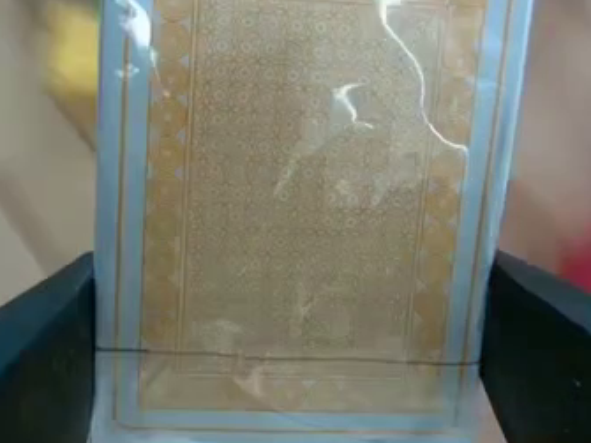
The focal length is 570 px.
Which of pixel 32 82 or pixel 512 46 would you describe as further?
pixel 32 82

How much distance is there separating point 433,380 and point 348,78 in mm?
51

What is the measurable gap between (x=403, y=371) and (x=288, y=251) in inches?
1.10

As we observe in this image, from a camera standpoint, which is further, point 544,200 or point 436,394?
point 544,200

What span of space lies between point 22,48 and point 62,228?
0.272 feet

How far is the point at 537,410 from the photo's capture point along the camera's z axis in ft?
0.285

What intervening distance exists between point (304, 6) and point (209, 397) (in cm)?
6.3

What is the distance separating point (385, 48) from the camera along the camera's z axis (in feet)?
0.287

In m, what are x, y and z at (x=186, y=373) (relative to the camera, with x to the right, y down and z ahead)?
(-0.018, 0.024, 0.093)

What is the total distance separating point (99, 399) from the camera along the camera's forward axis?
0.301ft

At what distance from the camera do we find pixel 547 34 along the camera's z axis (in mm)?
280

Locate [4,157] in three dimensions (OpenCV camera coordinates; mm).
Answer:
(-124, -27, 234)

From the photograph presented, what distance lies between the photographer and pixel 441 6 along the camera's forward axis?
87mm

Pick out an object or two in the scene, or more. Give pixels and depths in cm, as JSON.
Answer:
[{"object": "card", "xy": [307, 187], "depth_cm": 9.1}]

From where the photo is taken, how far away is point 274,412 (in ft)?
0.316

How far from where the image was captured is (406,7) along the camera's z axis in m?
0.086

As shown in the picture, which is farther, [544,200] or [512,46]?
[544,200]

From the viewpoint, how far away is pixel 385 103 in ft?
0.293
